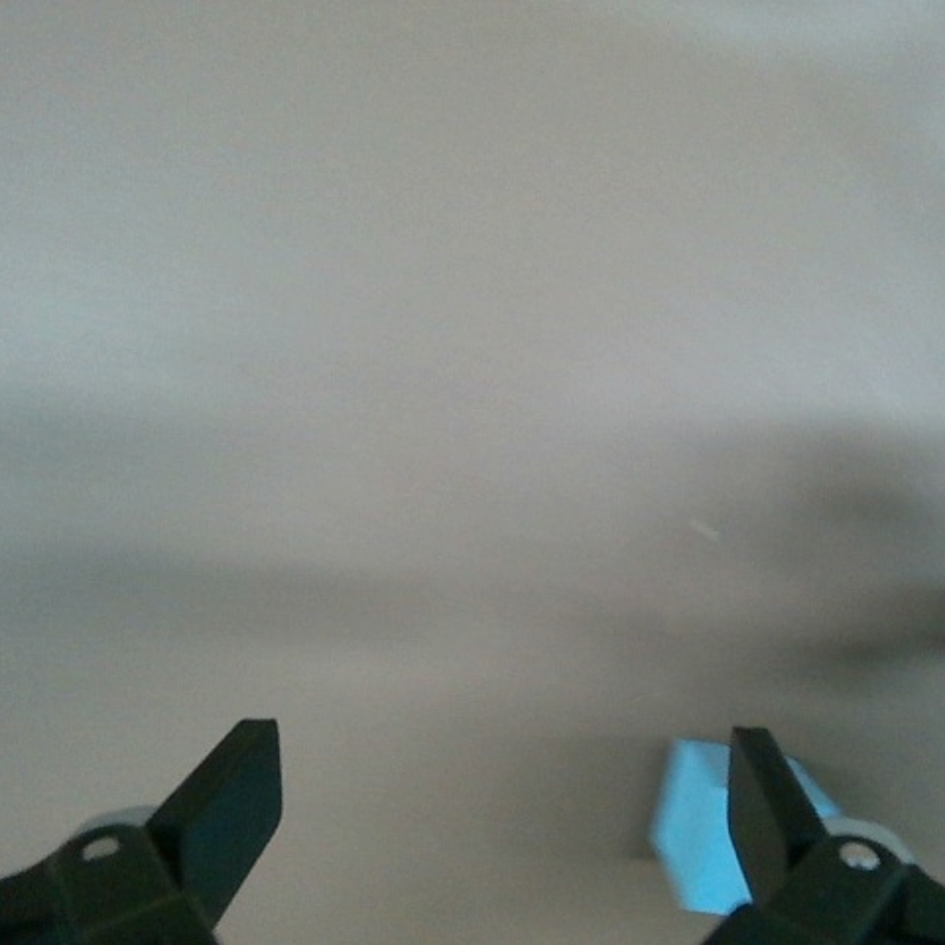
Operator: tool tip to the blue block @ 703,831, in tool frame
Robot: 8.1 centimetres right, 12.0 centimetres down, 18.4 centimetres forward
